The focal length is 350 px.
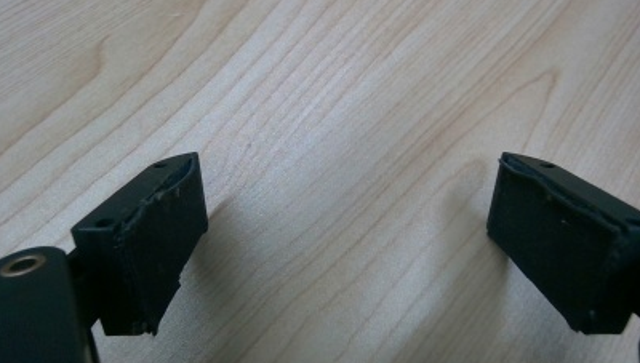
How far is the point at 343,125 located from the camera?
112mm

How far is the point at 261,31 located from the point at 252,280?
0.09 m

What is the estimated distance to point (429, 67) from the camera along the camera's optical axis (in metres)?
0.12

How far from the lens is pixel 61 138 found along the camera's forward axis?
110 mm

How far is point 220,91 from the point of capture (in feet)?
0.39

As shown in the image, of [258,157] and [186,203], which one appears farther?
[258,157]

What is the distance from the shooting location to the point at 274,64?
12.3 centimetres

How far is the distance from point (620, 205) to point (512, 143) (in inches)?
2.05

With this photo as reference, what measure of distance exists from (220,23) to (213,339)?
0.361 feet

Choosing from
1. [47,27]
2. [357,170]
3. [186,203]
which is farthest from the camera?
[47,27]

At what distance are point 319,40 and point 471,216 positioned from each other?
0.266 ft

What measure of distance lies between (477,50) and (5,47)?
172 millimetres

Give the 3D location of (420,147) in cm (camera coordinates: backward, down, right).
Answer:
(-10.9, -1.1, 3.2)

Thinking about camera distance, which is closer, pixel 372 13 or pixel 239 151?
pixel 239 151

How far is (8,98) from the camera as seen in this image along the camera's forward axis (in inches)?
4.57

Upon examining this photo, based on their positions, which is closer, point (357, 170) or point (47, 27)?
point (357, 170)

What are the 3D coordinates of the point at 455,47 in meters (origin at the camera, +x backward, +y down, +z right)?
(-0.127, -0.050, 0.050)

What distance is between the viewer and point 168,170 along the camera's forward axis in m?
0.08

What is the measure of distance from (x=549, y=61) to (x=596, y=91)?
0.061 ft

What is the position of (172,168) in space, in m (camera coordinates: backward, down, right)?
(-0.077, -0.003, -0.033)

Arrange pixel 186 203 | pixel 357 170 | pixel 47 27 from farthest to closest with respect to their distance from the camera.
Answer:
pixel 47 27, pixel 357 170, pixel 186 203

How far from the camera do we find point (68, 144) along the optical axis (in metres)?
0.11

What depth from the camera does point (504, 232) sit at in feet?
0.28
